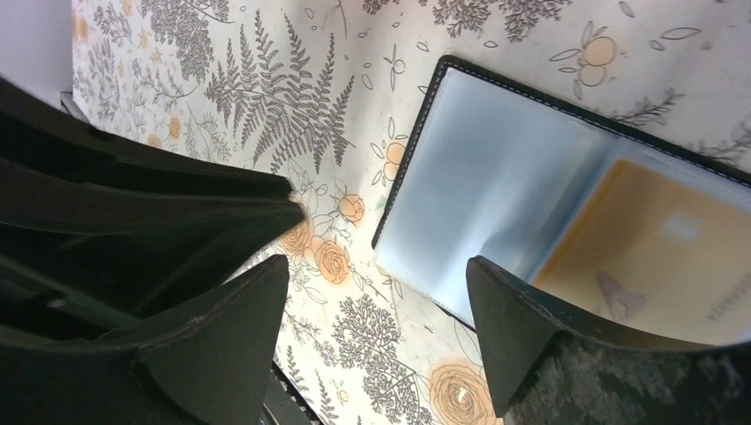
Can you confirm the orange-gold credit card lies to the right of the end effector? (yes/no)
Yes.
